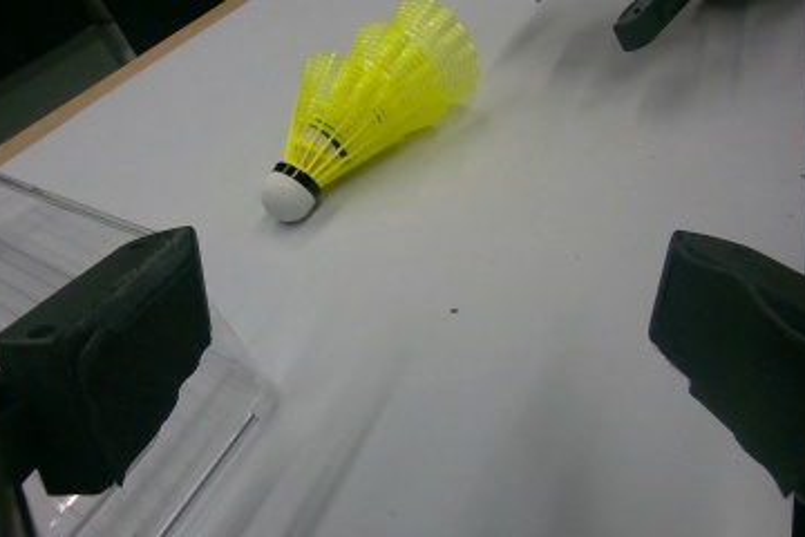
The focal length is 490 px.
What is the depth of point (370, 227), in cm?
23.8
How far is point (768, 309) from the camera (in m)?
0.064
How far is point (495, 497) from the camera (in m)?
0.143
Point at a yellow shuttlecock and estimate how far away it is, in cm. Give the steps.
Pixel: (374, 95)
Edges: (285, 153), (461, 27)
Span in pixels = sqrt((461 - 285)^2 + (153 - 27)^2) = 216 px
Physical span ≈ 11.9 cm
Distance = focal length * physical span / span in pixels = 490 * 11.9 / 216 = 27.0 cm
